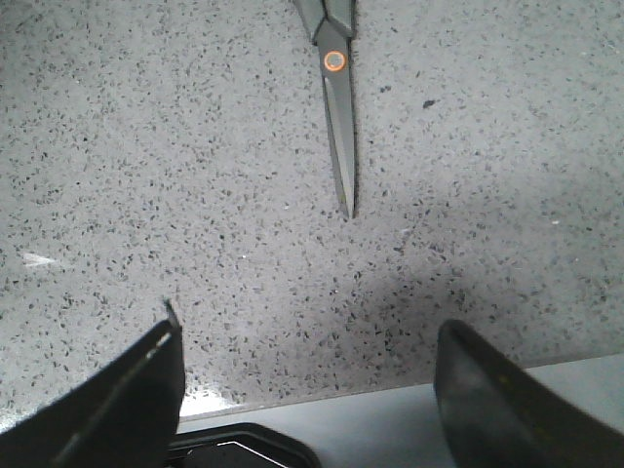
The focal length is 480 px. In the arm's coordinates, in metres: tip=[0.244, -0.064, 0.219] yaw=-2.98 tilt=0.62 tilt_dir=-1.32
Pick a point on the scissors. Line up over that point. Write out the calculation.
Scissors: at (328, 19)
Going straight down, the gripper lands at: (331, 352)
Offset right in the image ≈ 0.004 m
Offset up in the image ≈ 0.170 m
Image right, in the arm's axes = (cos(yaw), sin(yaw)) = (cos(-2.98), sin(-2.98)) = (-0.987, -0.161)
Image up, in the arm's axes = (-sin(yaw), cos(yaw)) = (0.161, -0.987)
Move = offset right × image right + offset up × image up = 0.004 × (-0.987, -0.161) + 0.170 × (0.161, -0.987) = (0.023, -0.168) m
Goal = tip + move = (0.244, -0.064) + (0.023, -0.168) = (0.267, -0.232) m
Length of the move = √(0.023² + (-0.168)²) = 0.170 m
Lined up to begin with (within 0.02 m)? 0.170 ≥ 0.02, so no
